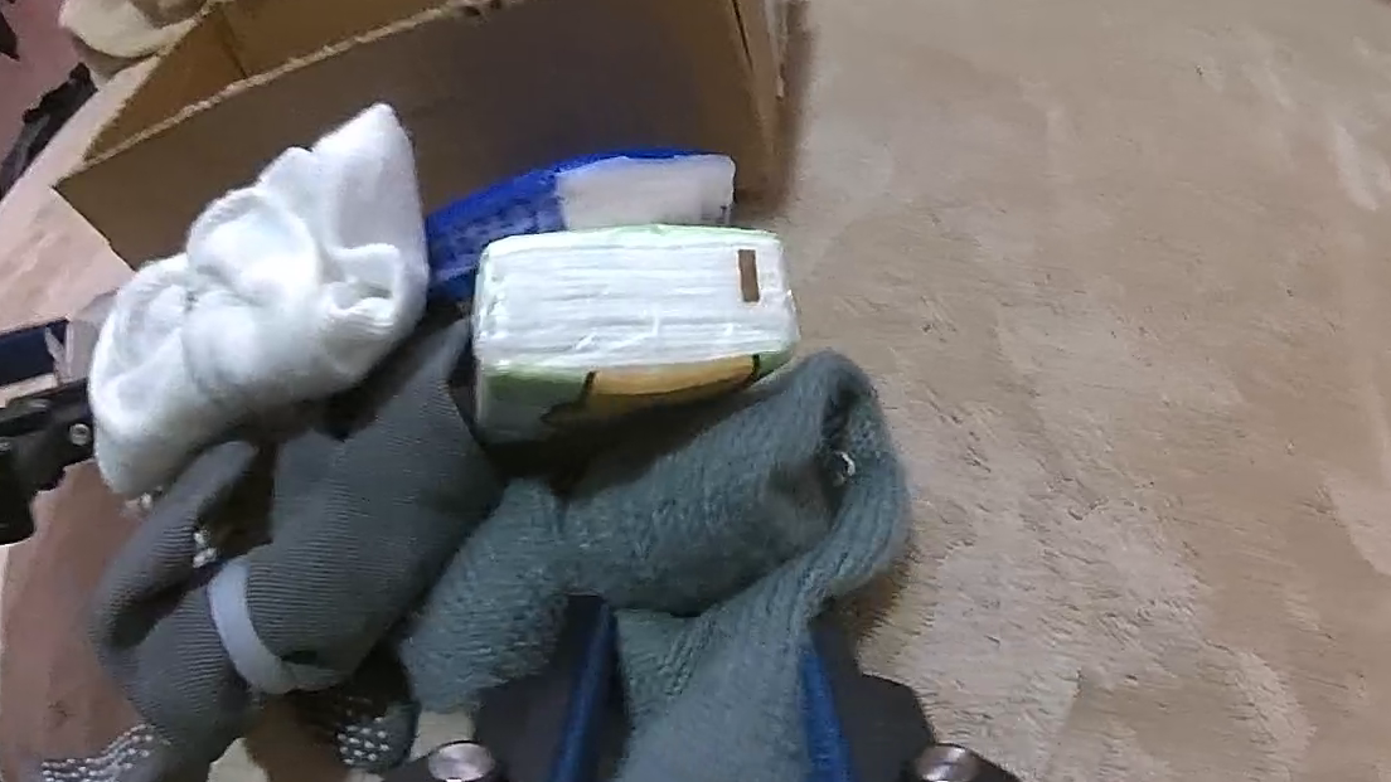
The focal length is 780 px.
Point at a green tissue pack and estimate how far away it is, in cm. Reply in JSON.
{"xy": [636, 321], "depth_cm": 10.8}
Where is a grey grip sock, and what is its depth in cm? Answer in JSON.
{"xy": [309, 573], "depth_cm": 11.7}
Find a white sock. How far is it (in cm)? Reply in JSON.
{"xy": [271, 309], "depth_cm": 11.9}
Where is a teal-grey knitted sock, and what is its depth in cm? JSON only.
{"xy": [699, 573], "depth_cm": 11.4}
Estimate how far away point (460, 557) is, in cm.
12.6
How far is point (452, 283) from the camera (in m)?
0.13
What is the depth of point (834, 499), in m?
0.12
